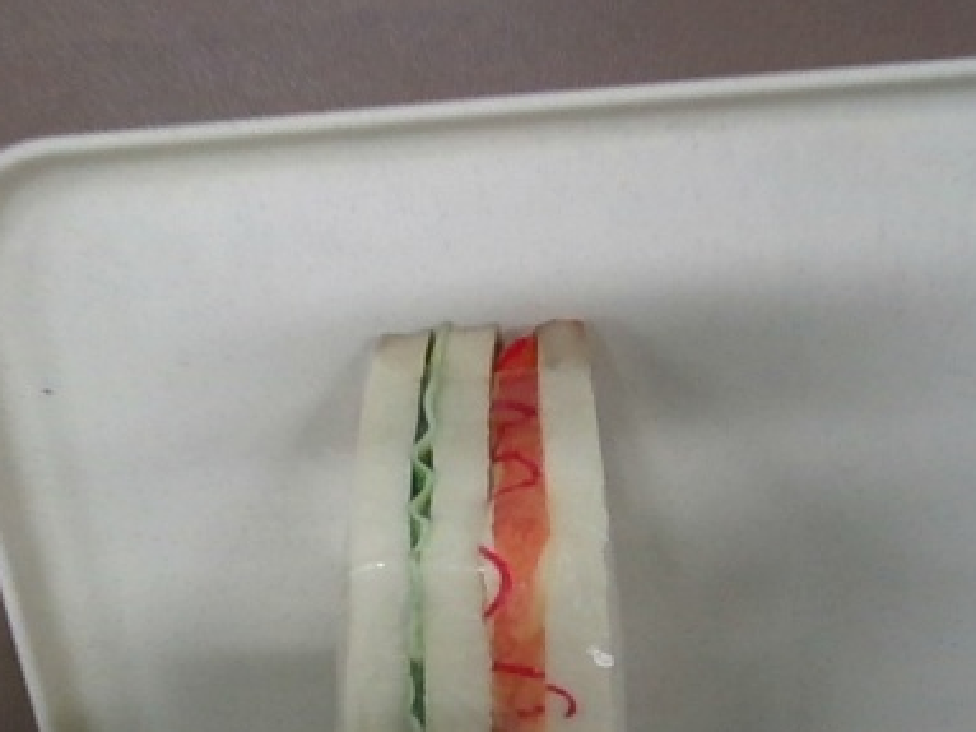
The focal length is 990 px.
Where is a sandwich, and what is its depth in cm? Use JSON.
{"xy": [482, 705], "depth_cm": 17.7}
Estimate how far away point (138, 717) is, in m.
0.248
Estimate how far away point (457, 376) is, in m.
0.215
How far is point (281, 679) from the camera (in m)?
0.247
